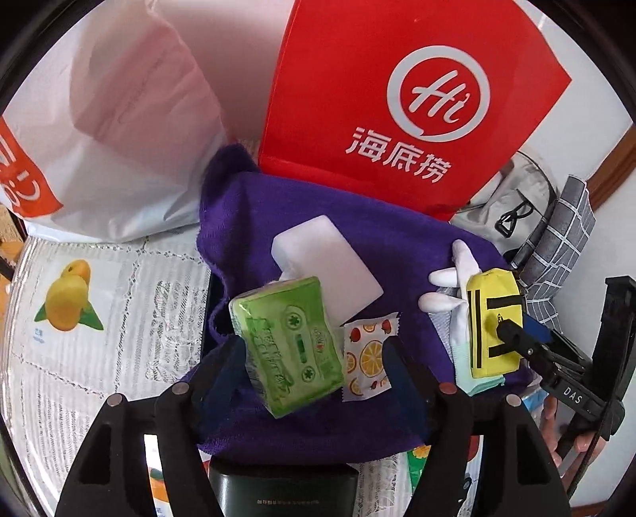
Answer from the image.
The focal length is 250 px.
**Question:** distance camera the spot at x=487, y=343
**Answer:** Roughly 189 millimeters.

**Question:** distance camera the spot at x=316, y=249
**Answer:** Roughly 179 millimeters.

**Question:** distance camera the spot at x=289, y=481
**Answer:** Roughly 87 millimeters.

**Question:** distance camera the spot at x=491, y=115
**Answer:** Roughly 125 millimeters.

**Question:** distance camera the spot at x=474, y=307
**Answer:** Roughly 204 millimeters.

